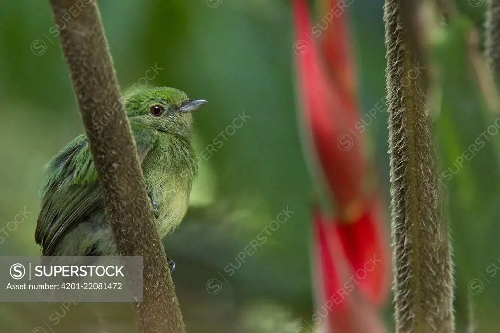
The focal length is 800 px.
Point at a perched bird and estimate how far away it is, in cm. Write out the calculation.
Location: (159, 168)
Endpoints: (40, 245), (205, 102)
Apparent size = √((205 − 40)² + (245 − 102)²) = 218 px
Physical size ≈ 8.0 cm
Depth = focal length × physical size ÷ apparent size = 800 × 8.0 ÷ 218 = 29.4 cm
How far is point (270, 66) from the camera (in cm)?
37.8
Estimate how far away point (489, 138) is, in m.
0.20
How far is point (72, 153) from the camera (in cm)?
29.6
